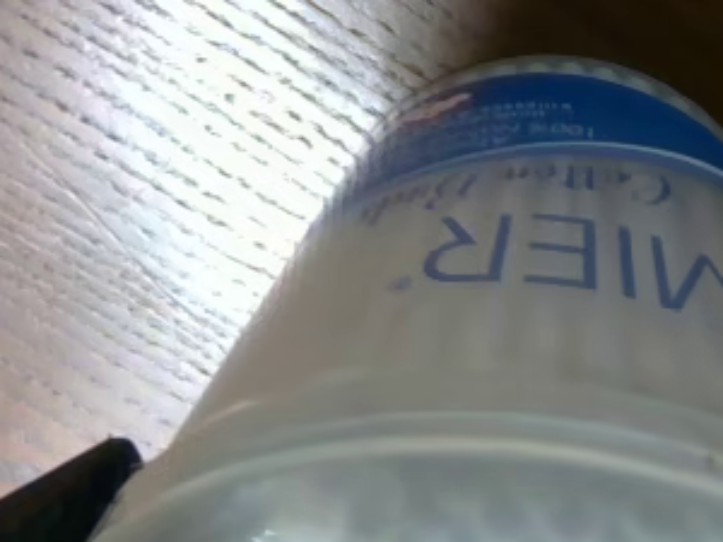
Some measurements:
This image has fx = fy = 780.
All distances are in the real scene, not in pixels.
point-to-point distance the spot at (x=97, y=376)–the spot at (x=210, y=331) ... 3.1cm
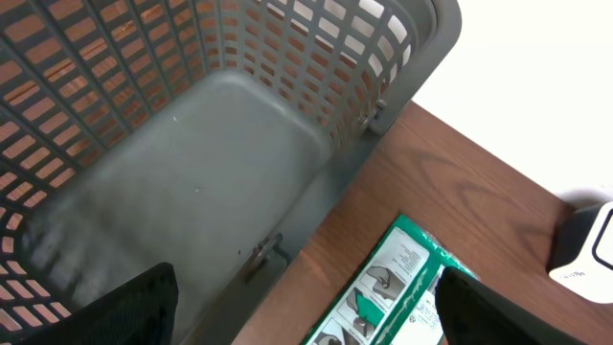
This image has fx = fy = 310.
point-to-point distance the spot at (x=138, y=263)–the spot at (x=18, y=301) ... 11.5cm
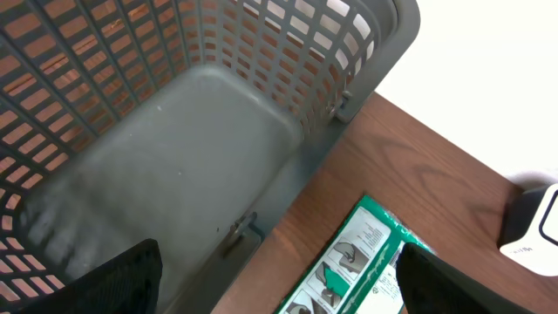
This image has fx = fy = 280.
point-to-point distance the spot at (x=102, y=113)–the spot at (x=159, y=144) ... 8.8cm
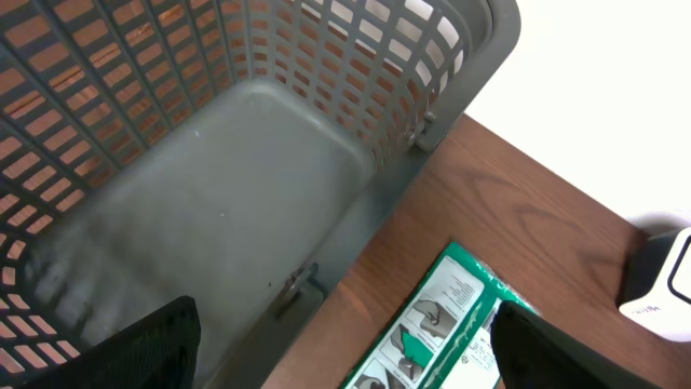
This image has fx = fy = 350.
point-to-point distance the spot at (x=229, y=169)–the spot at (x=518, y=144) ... 43.6cm
